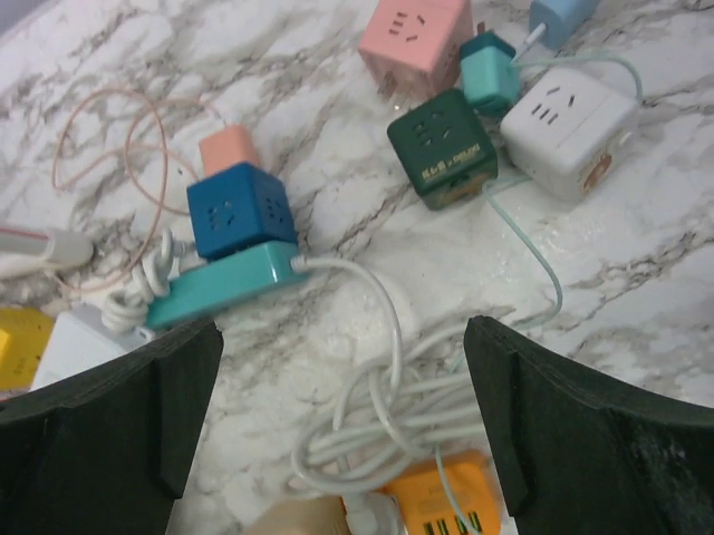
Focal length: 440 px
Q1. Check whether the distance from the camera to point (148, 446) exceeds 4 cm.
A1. Yes.

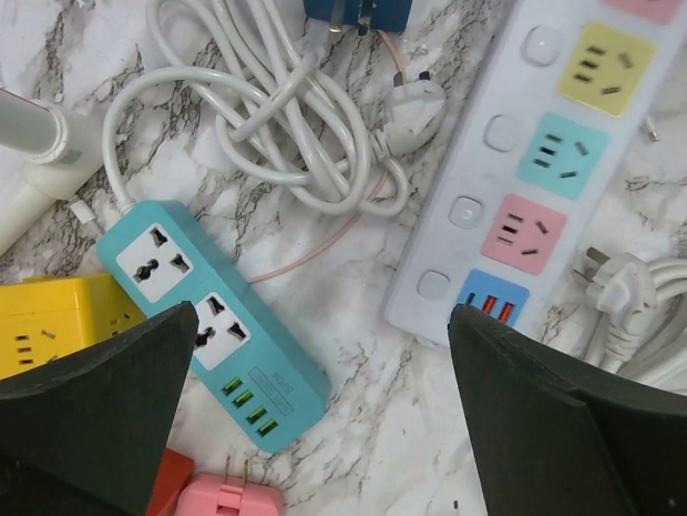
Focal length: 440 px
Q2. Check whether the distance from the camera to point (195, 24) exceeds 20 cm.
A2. Yes.

